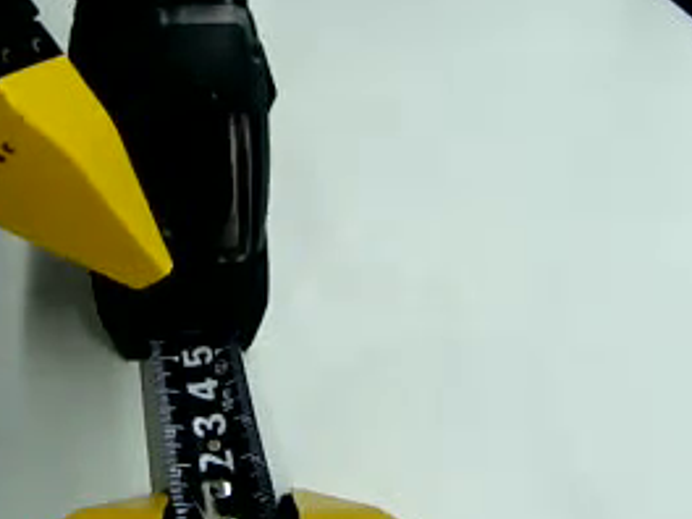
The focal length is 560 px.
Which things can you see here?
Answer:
I can see a black tape measure with its tape extended, and some yellow gripper parts.
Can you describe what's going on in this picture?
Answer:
A black tape measure lies on a pale surface with part of its black, white-numbered tape pulled out toward the bottom of the picture. Yellow gripper parts show at the left and along the bottom edge, with the lower ones around the end of the tape. The right side of the view is mostly empty.
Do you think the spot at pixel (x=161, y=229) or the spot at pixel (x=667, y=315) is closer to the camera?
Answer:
That would be the spot at pixel (x=161, y=229).
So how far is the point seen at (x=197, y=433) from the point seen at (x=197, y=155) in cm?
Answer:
approx 6.3 centimeters
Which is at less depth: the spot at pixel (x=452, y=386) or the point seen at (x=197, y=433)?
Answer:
The point seen at (x=197, y=433) is nearer.
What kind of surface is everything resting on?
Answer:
It's a plain, smooth, whitish surface.
